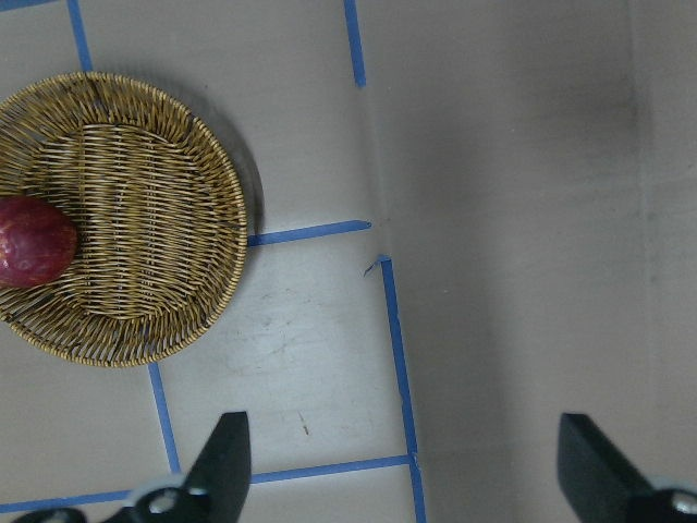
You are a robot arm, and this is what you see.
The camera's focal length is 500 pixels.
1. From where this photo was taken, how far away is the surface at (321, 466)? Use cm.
53.0 centimetres, roughly.
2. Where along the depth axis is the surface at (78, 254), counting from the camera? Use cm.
Roughly 50.0 centimetres.
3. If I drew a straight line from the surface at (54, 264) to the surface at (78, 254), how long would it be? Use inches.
roughly 1.3 inches
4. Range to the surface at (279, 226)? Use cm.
49.6 centimetres, roughly.
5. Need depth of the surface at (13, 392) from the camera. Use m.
Estimated at 0.534 metres.
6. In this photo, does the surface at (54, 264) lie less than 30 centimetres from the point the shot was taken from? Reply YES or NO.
NO
